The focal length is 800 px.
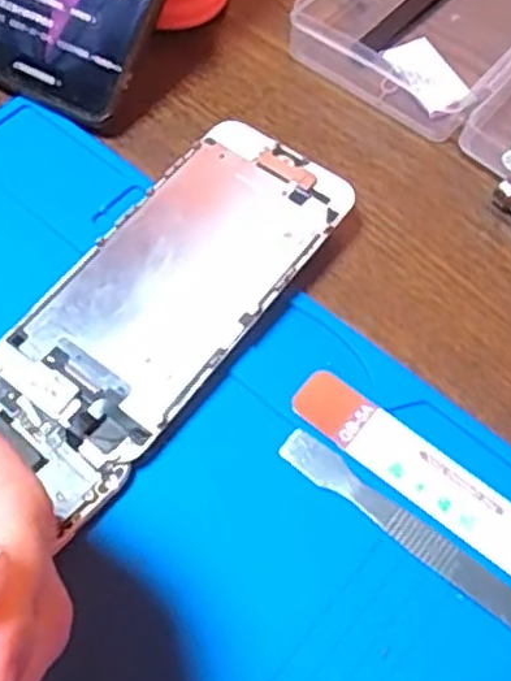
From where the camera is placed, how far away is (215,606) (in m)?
0.245

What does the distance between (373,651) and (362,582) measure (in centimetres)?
1.9

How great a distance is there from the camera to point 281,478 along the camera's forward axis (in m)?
0.264

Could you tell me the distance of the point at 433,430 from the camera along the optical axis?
27.3 cm

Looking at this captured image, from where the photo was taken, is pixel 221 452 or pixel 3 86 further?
pixel 3 86

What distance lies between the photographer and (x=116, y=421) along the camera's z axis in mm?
258

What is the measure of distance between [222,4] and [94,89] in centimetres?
8.4

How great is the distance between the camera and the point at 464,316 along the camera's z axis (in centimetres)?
29.7

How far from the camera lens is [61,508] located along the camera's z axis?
0.248m

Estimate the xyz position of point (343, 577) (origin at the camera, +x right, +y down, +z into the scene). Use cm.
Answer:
(2.7, 7.2, 25.0)

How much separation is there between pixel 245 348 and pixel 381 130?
0.124 metres

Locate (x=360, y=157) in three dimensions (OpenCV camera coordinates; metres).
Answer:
(0.043, -0.075, 0.329)

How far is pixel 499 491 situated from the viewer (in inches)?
10.37

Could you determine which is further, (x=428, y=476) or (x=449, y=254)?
(x=449, y=254)

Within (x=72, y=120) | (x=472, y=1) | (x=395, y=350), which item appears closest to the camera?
(x=395, y=350)

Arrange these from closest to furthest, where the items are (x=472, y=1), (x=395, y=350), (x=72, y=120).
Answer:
1. (x=395, y=350)
2. (x=72, y=120)
3. (x=472, y=1)

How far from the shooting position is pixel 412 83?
0.347 m

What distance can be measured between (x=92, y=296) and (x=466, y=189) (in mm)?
156

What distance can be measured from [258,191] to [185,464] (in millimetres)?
105

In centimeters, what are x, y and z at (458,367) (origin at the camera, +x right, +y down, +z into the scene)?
(7.1, 0.9, 28.7)

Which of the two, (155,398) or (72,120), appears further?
(72,120)

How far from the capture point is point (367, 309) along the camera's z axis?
0.968 ft

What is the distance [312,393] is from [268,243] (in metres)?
0.057
